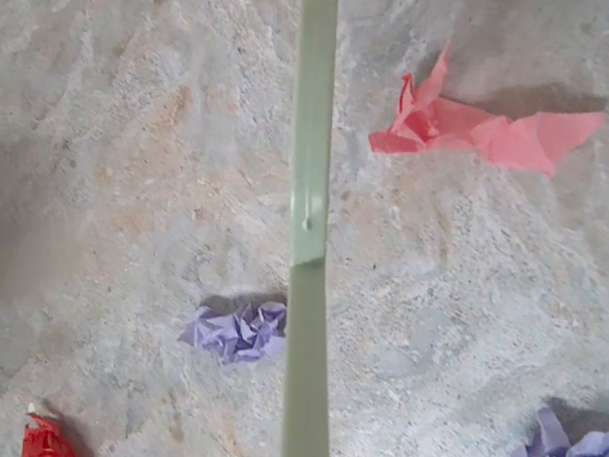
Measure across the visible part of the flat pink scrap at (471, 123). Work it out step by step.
Actual span ~ 6.9 cm
Edges: (401, 93), (558, 162)
Apparent span = sqrt((558 - 401)**2 + (162 - 93)**2) = 171 px
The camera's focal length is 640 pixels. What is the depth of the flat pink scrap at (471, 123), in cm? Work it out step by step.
Depth = focal length * actual span / apparent span = 640 * 6.9 / 171 = 25.8 cm
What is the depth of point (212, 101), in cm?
35.9
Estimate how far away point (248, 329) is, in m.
0.330
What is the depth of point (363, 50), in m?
0.309
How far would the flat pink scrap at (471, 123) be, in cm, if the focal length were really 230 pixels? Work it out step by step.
Depth = focal length * actual span / apparent span = 230 * 6.9 / 171 = 9.3 cm
